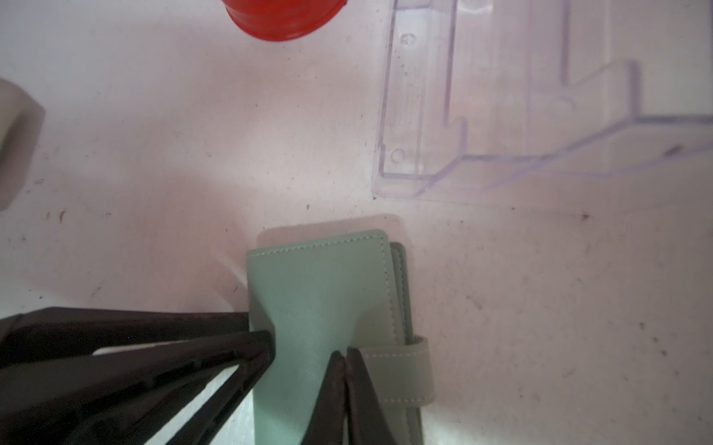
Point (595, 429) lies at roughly 100 mm from the camera.
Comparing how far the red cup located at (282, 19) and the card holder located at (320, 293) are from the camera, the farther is the red cup.
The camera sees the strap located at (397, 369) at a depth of 101 mm.
